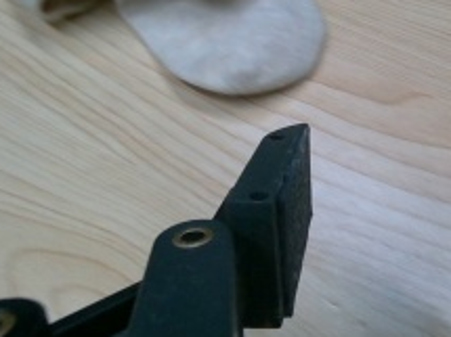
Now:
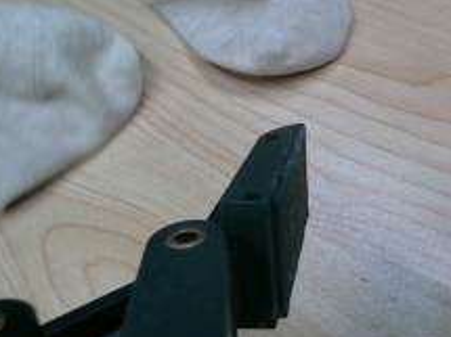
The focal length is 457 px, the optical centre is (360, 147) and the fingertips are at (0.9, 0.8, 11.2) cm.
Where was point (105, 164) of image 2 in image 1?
[73, 185]
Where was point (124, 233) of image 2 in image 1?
[95, 258]
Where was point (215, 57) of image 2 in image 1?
[186, 75]
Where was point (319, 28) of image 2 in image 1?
[292, 46]
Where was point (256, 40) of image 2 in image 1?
[229, 59]
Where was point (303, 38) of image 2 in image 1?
[275, 57]
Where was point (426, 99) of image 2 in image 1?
[397, 118]
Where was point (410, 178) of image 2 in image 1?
[379, 200]
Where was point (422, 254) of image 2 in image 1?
[392, 277]
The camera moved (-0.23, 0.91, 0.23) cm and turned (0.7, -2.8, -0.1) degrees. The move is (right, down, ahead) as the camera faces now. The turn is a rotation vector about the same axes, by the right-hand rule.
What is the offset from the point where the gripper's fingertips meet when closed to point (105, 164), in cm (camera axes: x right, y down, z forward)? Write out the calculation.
In image 1: (73, 185)
Lens distortion: small
With the camera's turn undone = (73, 185) rotated by (-0.7, 2.8, 0.1) degrees = (103, 189)
Parallax in y = 189 - 164 = 25 px
Pixels from centre = 189 - 147 = 42 px
Depth = (focal length × move down - pixels from centre × move ahead) / parallax = (457 × 0.91 - 42 × 0.23) / 25 = (415.87 - 9.66) / 25 = 406.21 / 25 = 16.2 cm
Right of the camera = (x - centre x) × depth / focal length = (105 - 360) × 16.2 / 457 = -9.0 cm
Down from the camera = (y - centre y) × depth / focal length = (164 - 147) × 16.2 / 457 = 0.6 cm
Offset = (right, down, depth) - fingertips = (-9.0, 0.6, 16.2) - (0.9, 0.8, 11.2) = (-9.9, -0.2, 5.0) cm
Between the fingers? no
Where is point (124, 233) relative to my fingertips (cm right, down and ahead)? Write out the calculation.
In image 1: (95, 258)
Lens distortion: small
With the camera's turn undone = (95, 258) rotated by (-0.7, 2.8, 0.1) degrees = (123, 260)
Parallax in y = 260 - 233 = 27 px
Pixels from centre = 260 - 147 = 113 px
Depth = (focal length × move down - pixels from centre × move ahead) / parallax = (457 × 0.91 - 113 × 0.23) / 27 = (415.87 - 25.99) / 27 = 389.88 / 27 = 14.4 cm
Right of the camera = (x - centre x) × depth / focal length = (124 - 360) × 14.4 / 457 = -7.4 cm
Down from the camera = (y - centre y) × depth / focal length = (233 - 147) × 14.4 / 457 = 2.7 cm
Offset = (right, down, depth) - fingertips = (-7.4, 2.7, 14.4) - (0.9, 0.8, 11.2) = (-8.3, 1.9, 3.2) cm
Between the fingers? no
